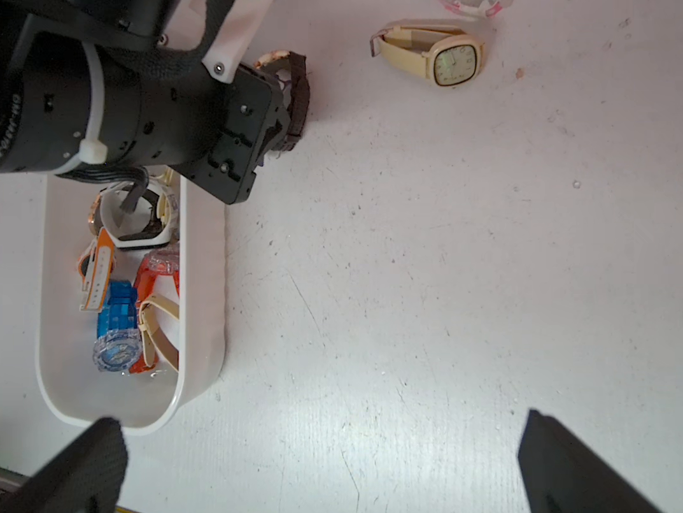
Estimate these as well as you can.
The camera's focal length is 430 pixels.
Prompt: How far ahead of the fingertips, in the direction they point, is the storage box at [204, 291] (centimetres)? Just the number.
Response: 20.7

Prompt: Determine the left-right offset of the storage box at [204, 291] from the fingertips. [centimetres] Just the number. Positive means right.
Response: -10.3

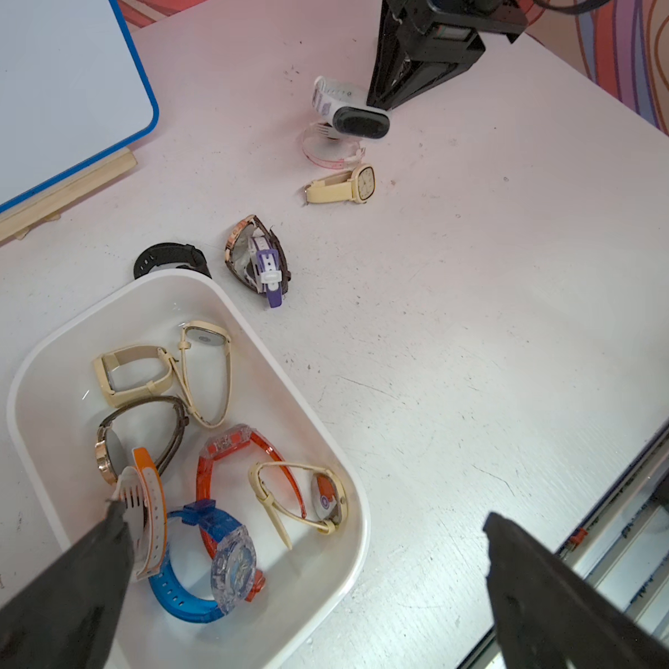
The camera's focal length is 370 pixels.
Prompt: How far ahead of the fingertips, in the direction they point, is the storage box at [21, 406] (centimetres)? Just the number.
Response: 14.1

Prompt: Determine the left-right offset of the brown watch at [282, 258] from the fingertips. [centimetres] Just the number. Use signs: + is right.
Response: -1.8

